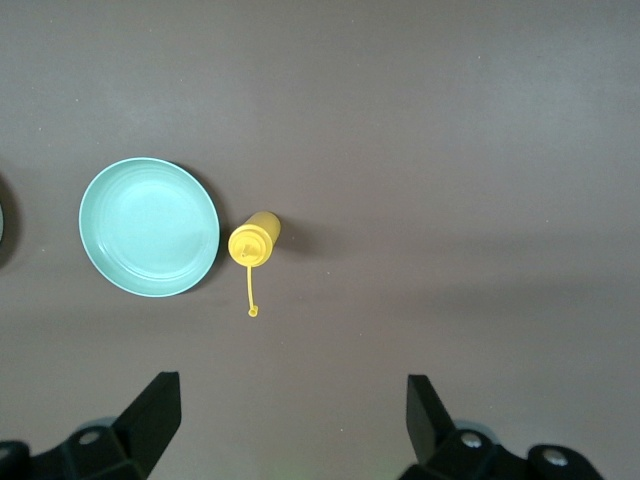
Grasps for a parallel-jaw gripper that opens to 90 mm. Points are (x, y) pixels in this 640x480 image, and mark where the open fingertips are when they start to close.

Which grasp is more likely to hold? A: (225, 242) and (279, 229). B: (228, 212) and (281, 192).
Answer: A

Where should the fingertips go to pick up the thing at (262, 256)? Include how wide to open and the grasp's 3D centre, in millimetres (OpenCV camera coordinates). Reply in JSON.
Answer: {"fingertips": [[232, 262], [286, 242]], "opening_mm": 68, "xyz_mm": [-73, 12, 444]}

